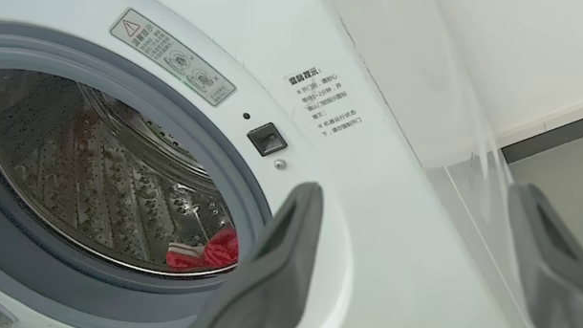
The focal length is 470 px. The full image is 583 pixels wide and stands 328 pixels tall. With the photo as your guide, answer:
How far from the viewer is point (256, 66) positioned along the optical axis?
308mm

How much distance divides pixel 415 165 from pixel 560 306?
0.249 m

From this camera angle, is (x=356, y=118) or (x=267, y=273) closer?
(x=267, y=273)

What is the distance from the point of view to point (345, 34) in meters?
0.282

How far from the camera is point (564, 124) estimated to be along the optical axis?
34.14 inches

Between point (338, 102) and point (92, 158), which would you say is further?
point (92, 158)

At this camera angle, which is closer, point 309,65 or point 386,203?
point 309,65

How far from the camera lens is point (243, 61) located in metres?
0.308

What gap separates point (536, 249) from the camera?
0.082 m

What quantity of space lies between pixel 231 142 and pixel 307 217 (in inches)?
10.96

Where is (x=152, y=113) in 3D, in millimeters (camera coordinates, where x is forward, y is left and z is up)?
(373, 97, 37)

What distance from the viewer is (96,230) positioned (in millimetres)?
674

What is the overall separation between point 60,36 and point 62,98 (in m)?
0.423

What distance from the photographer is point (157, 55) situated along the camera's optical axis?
1.138ft

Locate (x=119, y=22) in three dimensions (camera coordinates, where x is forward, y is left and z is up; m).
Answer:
(0.341, 0.109, 0.093)

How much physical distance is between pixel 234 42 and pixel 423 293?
246 mm

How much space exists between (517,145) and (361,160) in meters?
0.746

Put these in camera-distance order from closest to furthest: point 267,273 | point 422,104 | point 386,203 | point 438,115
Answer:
point 267,273, point 386,203, point 422,104, point 438,115

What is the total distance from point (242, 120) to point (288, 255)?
27.5cm

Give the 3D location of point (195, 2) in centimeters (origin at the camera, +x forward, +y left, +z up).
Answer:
(29.6, 5.4, 9.5)

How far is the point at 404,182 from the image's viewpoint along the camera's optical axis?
0.326m

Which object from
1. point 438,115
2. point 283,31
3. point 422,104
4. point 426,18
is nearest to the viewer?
point 283,31

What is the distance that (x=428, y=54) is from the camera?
0.499m
